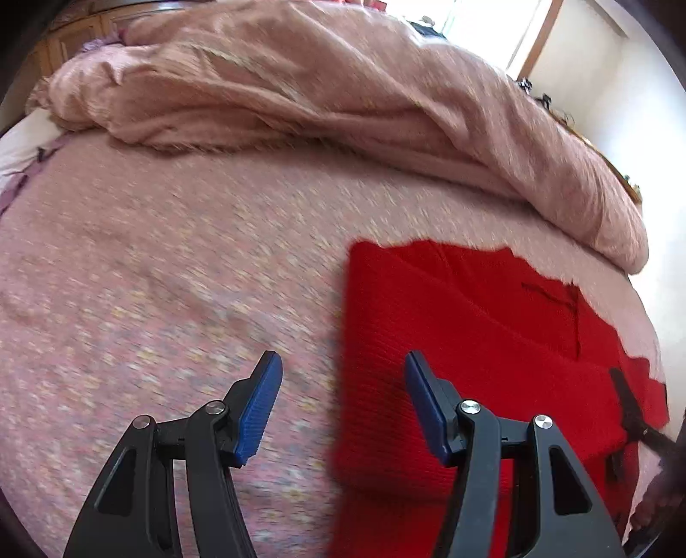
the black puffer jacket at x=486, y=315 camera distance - black puffer jacket not visible
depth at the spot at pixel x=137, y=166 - 8.2 inches
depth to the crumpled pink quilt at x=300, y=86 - 8.5 inches
